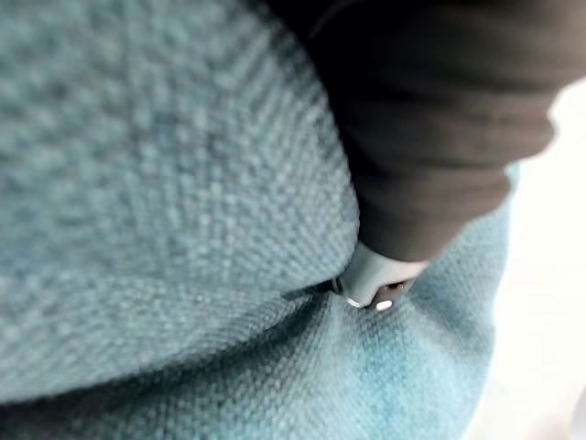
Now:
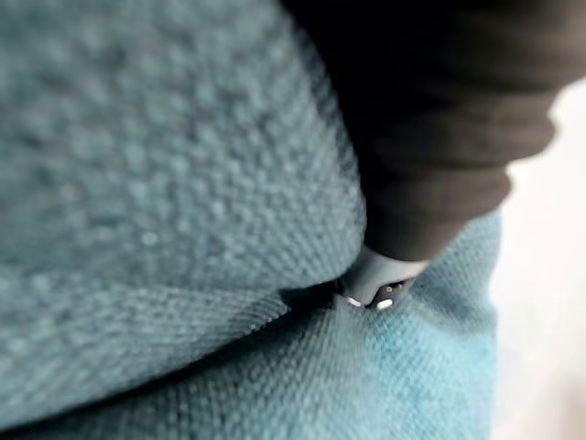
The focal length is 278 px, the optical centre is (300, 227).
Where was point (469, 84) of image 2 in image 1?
on the gripper
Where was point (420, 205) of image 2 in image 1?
on the gripper
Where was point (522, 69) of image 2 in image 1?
on the gripper
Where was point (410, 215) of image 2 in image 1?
on the gripper
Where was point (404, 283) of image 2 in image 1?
on the gripper
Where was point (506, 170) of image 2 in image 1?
on the gripper
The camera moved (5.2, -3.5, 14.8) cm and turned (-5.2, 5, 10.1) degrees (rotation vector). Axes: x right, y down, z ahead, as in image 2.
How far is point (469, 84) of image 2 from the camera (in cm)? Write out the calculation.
In image 1: it moves with the camera, so can't triangulate
Depth ≈ 4.6 cm
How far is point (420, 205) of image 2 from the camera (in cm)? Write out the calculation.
In image 1: it moves with the camera, so can't triangulate
Depth ≈ 6.5 cm
